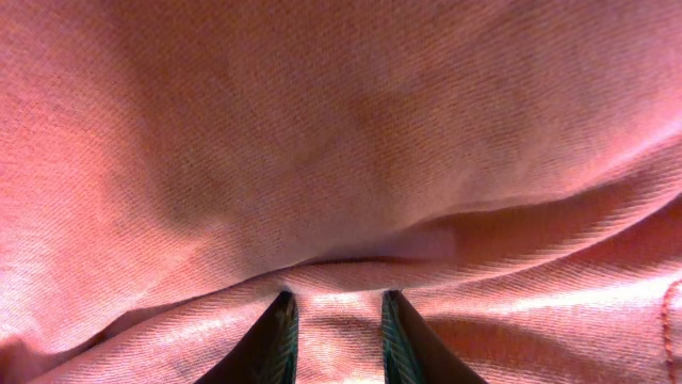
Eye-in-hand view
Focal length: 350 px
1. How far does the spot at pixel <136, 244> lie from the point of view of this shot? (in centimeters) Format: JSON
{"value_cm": 9.2}
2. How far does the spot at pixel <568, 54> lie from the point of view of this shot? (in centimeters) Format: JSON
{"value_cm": 6.5}
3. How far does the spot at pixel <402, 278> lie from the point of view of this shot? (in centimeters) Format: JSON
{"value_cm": 9.1}
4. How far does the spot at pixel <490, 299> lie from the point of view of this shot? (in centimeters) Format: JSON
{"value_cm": 9.5}
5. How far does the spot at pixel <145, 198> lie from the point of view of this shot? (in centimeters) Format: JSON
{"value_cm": 8.8}
